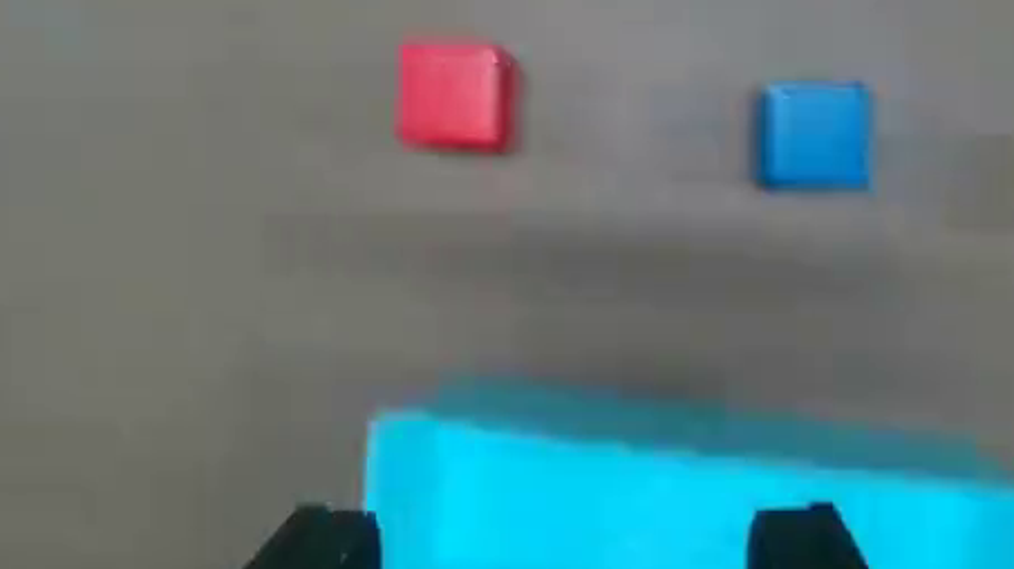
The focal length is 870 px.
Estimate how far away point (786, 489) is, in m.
0.491
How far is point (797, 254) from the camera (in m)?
0.475
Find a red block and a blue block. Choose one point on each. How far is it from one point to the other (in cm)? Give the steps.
Red block: at (455, 86), depth ≈ 42.4 cm
Blue block: at (813, 124), depth ≈ 41.9 cm
Difference in the image plane ≈ 17.5 cm
Depth difference = 42.4 - 41.9 = 0.5 cm
Distance = √(difference in the image plane² + depth difference²) = √(17.5² + 0.5²) = 17.5 cm
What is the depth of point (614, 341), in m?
0.485
